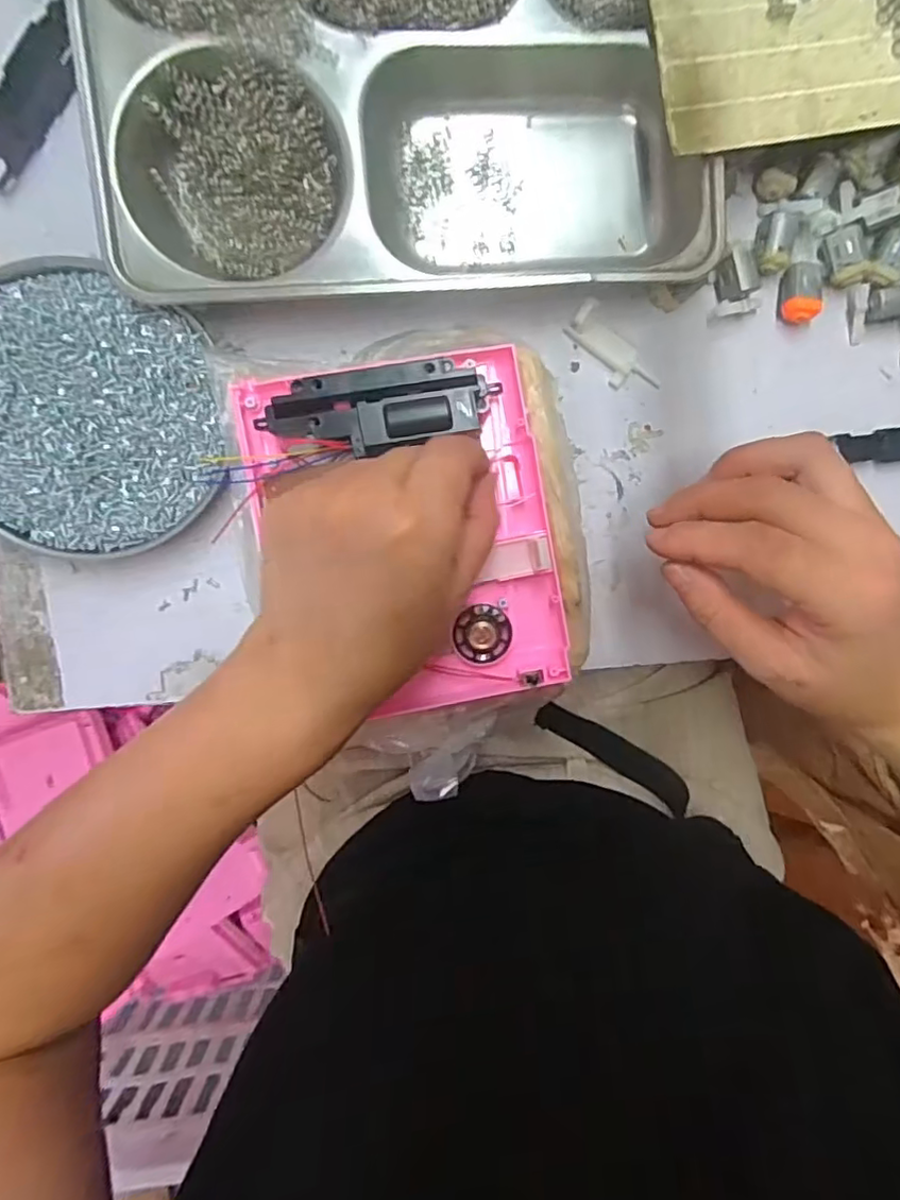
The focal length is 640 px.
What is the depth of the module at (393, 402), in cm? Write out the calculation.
Endpoints: (255, 427), (500, 386)
Physical size ≈ 11.0 cm
Apparent size = √((500 - 255)² + (427 - 386)²) = 248 px
Depth = focal length × physical size / apparent size = 640 × 11.0 / 248 = 28.4 cm
